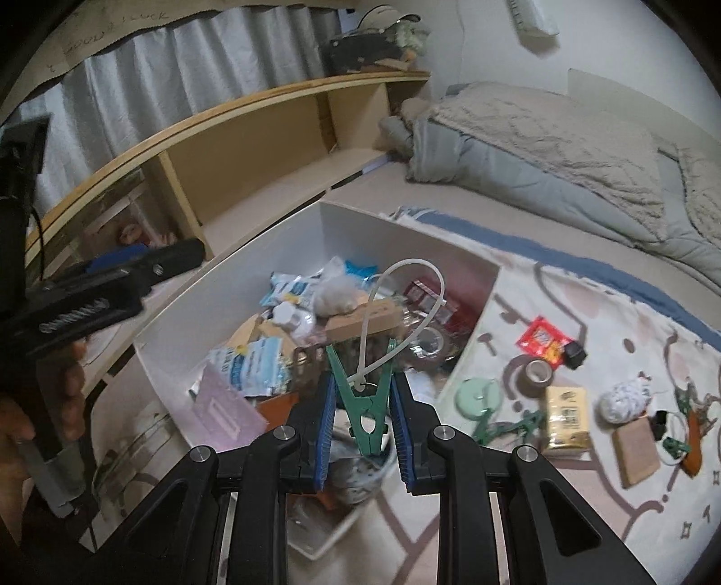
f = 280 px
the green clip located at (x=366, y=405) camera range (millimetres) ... 111
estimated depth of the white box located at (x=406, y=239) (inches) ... 13
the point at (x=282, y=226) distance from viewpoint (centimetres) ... 34
